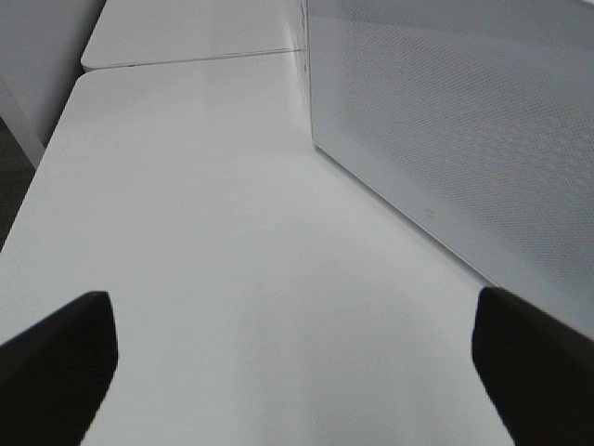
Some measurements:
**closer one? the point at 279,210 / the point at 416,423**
the point at 416,423

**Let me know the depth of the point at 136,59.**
0.709 meters.

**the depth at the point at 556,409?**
About 0.089 meters from the camera.

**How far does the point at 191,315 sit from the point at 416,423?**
I get 0.203 meters.

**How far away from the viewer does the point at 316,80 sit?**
Looks like 0.463 meters.

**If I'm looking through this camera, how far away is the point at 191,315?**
The camera is 0.408 meters from the point at 191,315.

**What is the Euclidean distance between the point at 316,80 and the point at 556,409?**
Somewhere around 0.410 meters.

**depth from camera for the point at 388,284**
About 0.411 meters.

